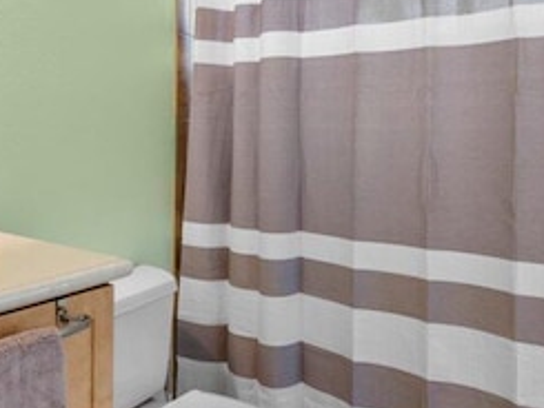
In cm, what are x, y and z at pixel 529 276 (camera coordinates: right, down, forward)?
(60, 16, 156)

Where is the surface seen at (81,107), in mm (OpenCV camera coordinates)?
(-560, -281, 1545)

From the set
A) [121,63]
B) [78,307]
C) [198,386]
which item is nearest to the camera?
[78,307]

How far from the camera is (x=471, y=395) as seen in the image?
5.54ft

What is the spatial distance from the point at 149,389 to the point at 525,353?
0.95 meters

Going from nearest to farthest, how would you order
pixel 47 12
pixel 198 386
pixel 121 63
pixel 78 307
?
1. pixel 78 307
2. pixel 47 12
3. pixel 121 63
4. pixel 198 386

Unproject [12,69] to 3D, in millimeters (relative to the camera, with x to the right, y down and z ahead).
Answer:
(-673, -345, 1325)

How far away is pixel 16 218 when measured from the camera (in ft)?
4.58

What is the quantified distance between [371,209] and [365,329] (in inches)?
13.6

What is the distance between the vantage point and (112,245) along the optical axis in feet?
5.66

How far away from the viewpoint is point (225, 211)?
1.95m

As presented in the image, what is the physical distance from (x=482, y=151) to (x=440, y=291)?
0.39 metres

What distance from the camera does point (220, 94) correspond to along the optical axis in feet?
6.19

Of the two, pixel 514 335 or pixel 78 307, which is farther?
pixel 514 335

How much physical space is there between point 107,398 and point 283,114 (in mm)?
1036

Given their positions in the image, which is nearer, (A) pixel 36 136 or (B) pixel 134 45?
(A) pixel 36 136

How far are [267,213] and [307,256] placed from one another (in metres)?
0.18

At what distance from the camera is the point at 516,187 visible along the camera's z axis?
1.55m

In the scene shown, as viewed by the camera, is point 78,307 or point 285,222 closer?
point 78,307

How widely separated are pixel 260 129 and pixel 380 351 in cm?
73

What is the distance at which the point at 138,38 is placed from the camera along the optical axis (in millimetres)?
1732

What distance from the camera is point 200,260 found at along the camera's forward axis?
1.94 meters

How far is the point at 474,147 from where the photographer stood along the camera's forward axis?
1.60 metres
